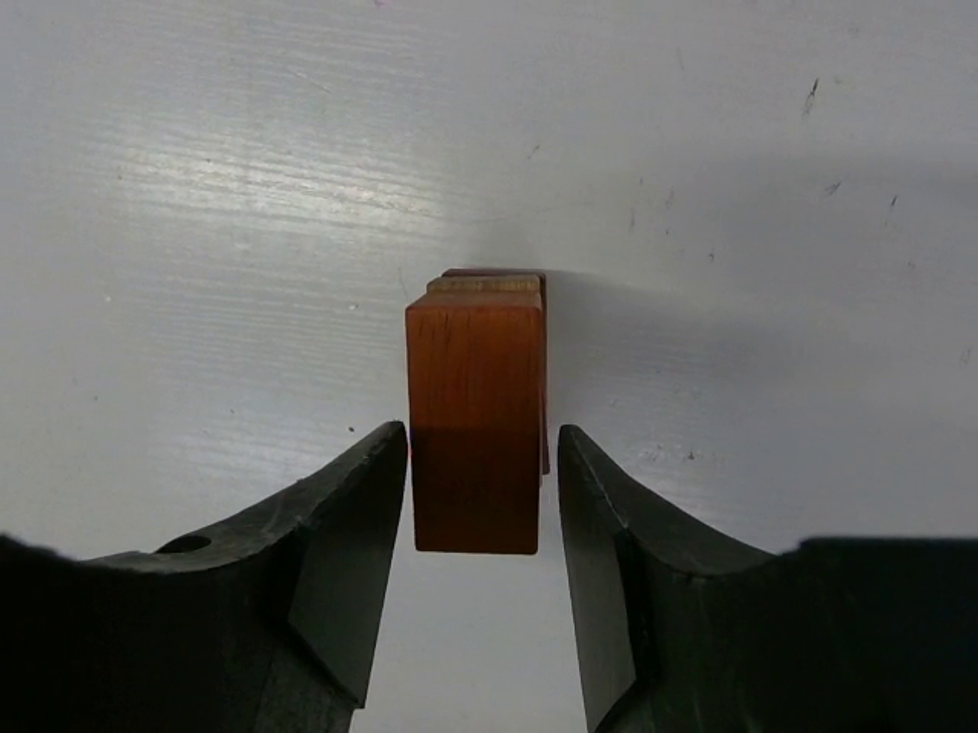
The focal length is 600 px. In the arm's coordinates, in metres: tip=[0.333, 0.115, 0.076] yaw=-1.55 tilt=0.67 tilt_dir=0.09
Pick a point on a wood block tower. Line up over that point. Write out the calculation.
Wood block tower: at (477, 414)
Going straight down, the gripper lands at: (478, 439)
Error right in the picture: about 0.001 m
Error up in the picture: about 0.010 m
Picture right, in the arm's axes = (cos(yaw), sin(yaw)) = (cos(-1.55), sin(-1.55)) = (0.021, -1.000)
Picture up, in the arm's axes = (-sin(yaw), cos(yaw)) = (1.000, 0.021)
Move = error right * picture right + error up * picture up = 0.001 * (0.021, -1.000) + 0.010 * (1.000, 0.021) = (0.010, -0.001) m
Target = tip + move = (0.333, 0.115) + (0.010, -0.001) = (0.343, 0.114) m
Distance to move = sqrt(0.010^2 + (-0.001)^2) = 0.010 m
Lined up before the move (within 0.02 m)? 0.010 < 0.02, so yes
